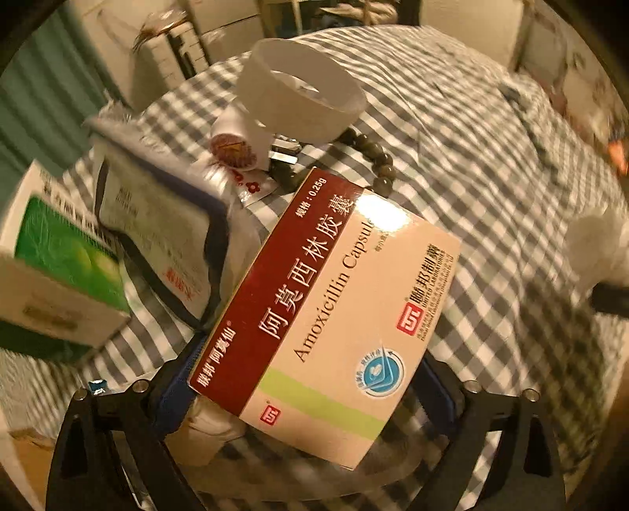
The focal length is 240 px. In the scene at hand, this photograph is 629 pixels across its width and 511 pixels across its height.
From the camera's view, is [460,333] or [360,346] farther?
[460,333]

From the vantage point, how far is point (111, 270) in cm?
10.6

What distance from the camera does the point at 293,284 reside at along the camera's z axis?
76 mm

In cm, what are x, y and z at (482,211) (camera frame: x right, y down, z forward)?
(11.4, -3.6, 12.1)

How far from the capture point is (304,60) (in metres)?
0.12

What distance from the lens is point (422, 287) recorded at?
76 mm

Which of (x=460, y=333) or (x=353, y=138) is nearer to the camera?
(x=460, y=333)

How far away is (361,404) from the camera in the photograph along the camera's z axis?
0.222 feet

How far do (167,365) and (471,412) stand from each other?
0.11 metres

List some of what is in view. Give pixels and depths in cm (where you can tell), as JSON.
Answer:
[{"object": "white paper ring", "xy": [303, 90]}, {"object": "green-and-white medicine box", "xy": [59, 275]}, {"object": "foil sachets", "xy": [165, 228]}, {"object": "amoxicillin capsule box", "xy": [334, 299], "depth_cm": 7.5}, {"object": "bead bracelet", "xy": [374, 157]}]

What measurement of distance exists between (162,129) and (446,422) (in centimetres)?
25.2

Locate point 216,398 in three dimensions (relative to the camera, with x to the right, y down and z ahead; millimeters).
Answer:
(-30, 44, 69)

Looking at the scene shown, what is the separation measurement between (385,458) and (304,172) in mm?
158

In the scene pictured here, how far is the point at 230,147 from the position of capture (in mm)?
106

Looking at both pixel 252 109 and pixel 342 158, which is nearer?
pixel 252 109

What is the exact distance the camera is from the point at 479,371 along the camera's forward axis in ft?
0.29

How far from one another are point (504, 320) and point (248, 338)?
13.0 centimetres

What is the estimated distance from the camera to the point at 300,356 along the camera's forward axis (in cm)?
7.2
